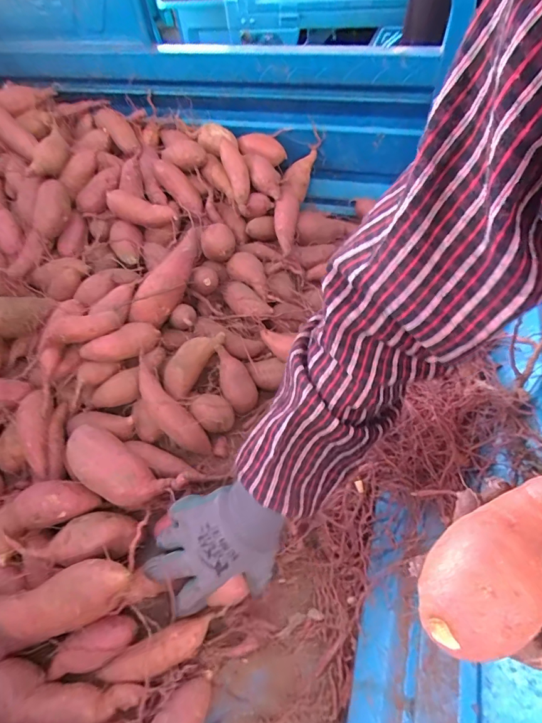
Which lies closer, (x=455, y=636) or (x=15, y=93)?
(x=455, y=636)

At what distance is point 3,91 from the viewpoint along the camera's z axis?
2.326ft

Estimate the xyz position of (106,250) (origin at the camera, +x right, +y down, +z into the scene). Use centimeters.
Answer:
(-27.1, -18.2, 67.0)

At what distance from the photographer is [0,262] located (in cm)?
64.0

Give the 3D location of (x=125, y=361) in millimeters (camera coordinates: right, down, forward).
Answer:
(-211, 0, 589)

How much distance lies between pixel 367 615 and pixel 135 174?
702 millimetres

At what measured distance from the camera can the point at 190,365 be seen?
57.4cm

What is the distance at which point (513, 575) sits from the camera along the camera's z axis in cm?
18.0

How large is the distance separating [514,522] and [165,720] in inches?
14.68

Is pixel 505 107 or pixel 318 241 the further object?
pixel 318 241

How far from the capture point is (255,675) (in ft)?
1.387

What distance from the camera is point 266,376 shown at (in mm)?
591

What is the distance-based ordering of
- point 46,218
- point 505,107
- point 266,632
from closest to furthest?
1. point 505,107
2. point 266,632
3. point 46,218

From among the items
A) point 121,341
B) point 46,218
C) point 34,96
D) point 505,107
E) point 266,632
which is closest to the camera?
point 505,107

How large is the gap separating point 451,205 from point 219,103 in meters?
0.651

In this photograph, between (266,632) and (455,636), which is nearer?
(455,636)

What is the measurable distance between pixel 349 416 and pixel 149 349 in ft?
1.181

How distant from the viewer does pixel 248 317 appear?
61.6 cm

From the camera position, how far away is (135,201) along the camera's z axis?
66.4 centimetres

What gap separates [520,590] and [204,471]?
423 millimetres

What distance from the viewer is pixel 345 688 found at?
404mm

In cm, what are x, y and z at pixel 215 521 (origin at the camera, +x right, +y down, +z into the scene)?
(-5.5, 16.0, 40.5)

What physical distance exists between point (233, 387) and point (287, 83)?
1.646 ft
